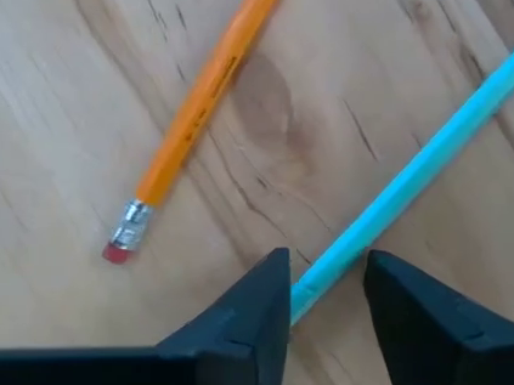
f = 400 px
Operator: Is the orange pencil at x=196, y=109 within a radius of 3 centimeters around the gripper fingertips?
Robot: no
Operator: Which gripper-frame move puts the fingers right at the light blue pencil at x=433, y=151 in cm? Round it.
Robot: right 3 centimeters; up 3 centimeters; forward 0 centimeters
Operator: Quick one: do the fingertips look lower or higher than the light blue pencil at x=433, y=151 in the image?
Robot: lower
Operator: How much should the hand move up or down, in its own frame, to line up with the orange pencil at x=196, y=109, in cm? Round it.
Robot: up 4 centimeters
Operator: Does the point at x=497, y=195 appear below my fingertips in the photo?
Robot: no
